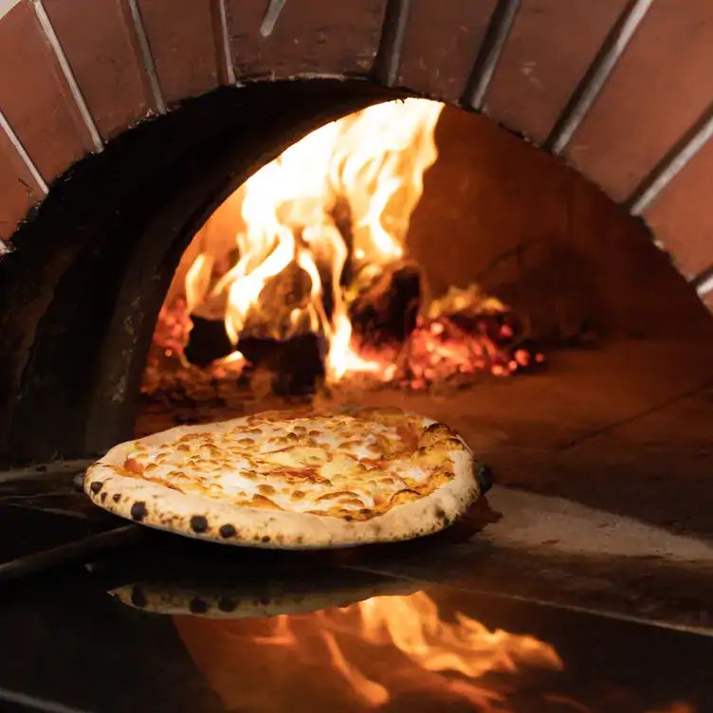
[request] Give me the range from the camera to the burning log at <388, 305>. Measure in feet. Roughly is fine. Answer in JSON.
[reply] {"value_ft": 5}
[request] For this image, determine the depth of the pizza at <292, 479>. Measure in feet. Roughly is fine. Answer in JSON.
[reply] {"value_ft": 3}
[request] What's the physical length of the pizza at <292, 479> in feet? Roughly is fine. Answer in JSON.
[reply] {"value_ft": 1}
